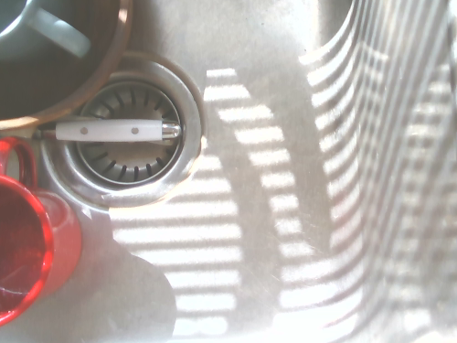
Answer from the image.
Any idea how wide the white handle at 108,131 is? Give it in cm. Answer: 1.6 centimetres
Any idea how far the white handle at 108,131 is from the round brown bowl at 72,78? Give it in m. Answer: 0.045 metres
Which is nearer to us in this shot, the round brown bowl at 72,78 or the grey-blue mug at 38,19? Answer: The grey-blue mug
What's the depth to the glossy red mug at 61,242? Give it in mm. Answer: 339 millimetres
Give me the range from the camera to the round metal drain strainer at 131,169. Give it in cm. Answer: 42.3 centimetres
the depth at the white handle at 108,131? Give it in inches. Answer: 15.5 inches
